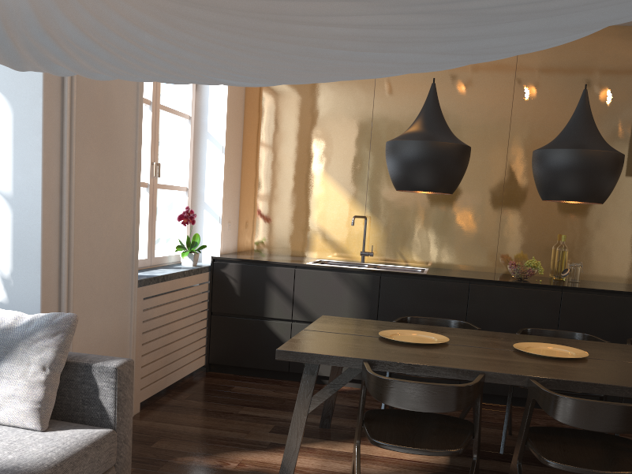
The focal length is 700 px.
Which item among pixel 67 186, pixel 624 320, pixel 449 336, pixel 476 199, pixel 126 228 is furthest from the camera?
pixel 476 199

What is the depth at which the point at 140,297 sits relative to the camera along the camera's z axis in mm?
4116

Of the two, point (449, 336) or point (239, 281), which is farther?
point (239, 281)

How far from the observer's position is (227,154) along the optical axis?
18.1ft

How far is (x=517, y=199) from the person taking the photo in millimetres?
5465

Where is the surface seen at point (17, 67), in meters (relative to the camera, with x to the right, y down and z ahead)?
(-0.37, -0.21, 0.90)

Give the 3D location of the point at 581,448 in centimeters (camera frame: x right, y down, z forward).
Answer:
(109, 87, 277)

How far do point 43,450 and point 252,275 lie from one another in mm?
2916

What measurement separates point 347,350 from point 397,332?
1.89ft

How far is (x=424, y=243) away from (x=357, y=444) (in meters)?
2.87

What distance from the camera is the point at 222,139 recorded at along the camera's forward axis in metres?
5.42

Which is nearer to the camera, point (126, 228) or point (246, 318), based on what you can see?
point (126, 228)

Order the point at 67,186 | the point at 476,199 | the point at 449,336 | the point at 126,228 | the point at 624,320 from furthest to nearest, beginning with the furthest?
the point at 476,199 > the point at 624,320 > the point at 126,228 > the point at 449,336 > the point at 67,186

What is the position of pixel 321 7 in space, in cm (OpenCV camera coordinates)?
(0, -17, 53)

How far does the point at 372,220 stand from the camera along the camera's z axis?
18.7 feet

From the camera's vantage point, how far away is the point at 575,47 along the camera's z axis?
5359 millimetres

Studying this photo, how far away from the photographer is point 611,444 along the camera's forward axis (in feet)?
9.27

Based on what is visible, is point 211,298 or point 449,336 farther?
point 211,298

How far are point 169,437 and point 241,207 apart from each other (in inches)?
99.9

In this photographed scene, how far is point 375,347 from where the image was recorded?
3202 mm

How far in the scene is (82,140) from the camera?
3428 millimetres

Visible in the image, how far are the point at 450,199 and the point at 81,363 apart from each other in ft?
11.7

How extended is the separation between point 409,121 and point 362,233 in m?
0.96
